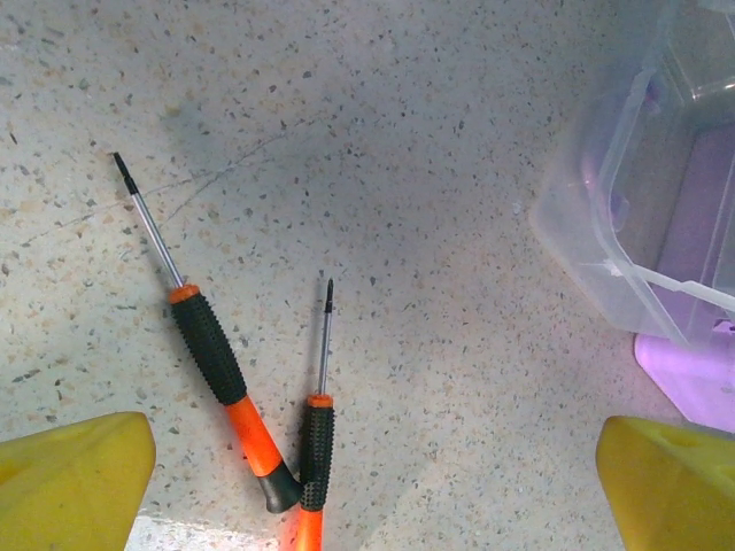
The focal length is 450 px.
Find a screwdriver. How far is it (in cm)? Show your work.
Position in the image: (200, 327)
Edge pixels: (116, 153), (288, 507)
Size in the image = sqrt((288 - 116)**2 + (507 - 153)**2) = 394 px
Physical size ~ 14.4 cm
Distance from the camera = focal length * physical size / size in the image = 450 * 14.4 / 394 = 16.4 cm
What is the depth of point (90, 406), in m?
0.148
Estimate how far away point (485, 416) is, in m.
0.258
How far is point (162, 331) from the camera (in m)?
0.161
